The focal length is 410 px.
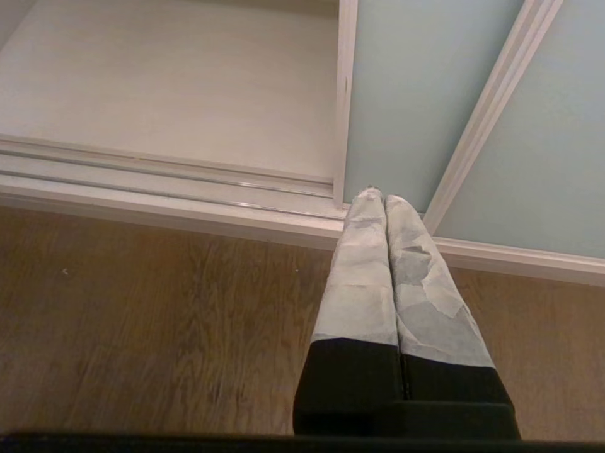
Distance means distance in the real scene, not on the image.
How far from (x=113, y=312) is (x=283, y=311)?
0.942 ft

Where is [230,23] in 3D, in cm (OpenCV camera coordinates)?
(-15.4, -44.3, 90.3)

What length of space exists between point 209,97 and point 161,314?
419 millimetres

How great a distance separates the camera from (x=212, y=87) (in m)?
0.827

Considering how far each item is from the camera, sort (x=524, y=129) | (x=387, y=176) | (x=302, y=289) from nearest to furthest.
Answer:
(x=524, y=129)
(x=387, y=176)
(x=302, y=289)

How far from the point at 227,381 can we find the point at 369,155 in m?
0.420

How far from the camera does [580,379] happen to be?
0.631m

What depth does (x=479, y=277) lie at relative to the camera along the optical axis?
2.333 ft

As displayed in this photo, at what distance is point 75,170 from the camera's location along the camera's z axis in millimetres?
762

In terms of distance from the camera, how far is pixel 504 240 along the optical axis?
62.9 cm

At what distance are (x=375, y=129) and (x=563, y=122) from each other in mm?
213

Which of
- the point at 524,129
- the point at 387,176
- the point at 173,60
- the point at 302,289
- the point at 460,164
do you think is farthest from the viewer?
the point at 173,60

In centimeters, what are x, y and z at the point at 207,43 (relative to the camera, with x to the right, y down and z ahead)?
(-19.9, -38.6, 87.8)

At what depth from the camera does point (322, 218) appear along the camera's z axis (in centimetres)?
70.5

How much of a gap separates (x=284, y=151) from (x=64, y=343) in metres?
0.488

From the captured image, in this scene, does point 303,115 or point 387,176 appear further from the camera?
point 303,115

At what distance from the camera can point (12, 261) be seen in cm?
76.9

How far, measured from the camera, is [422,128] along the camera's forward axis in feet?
1.623

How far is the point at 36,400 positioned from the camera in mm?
665

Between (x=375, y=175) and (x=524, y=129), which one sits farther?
(x=375, y=175)

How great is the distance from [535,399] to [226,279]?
1.832ft

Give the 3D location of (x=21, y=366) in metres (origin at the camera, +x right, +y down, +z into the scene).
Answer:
(-0.445, 0.224, 0.689)
